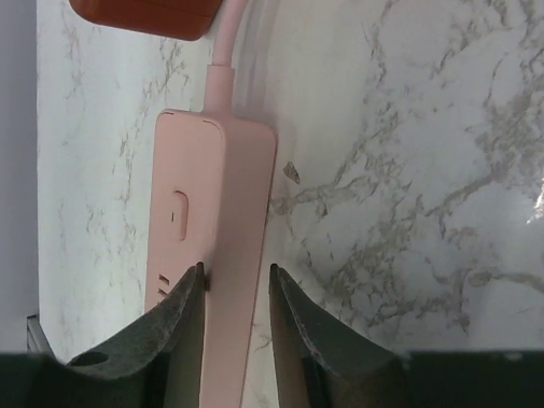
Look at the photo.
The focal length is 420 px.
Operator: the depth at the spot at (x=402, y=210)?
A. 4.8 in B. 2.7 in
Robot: A
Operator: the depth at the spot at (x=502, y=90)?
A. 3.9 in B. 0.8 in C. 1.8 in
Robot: A
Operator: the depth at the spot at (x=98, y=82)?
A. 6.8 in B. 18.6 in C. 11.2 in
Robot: C
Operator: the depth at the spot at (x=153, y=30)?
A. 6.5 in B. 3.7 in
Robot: A
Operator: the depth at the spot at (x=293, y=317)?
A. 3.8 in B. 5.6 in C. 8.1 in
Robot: A
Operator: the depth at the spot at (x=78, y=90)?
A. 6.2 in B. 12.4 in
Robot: B
